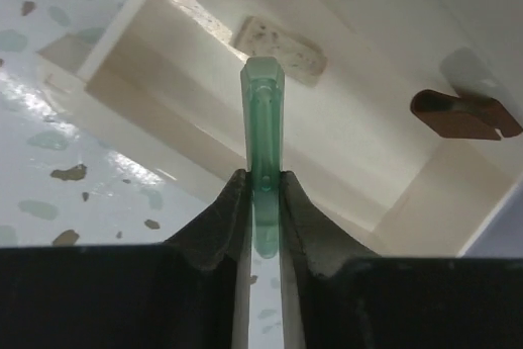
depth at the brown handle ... 0.142 m
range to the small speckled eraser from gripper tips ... 0.102 m
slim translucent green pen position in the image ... (262, 103)
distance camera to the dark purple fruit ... no dark purple fruit in this image
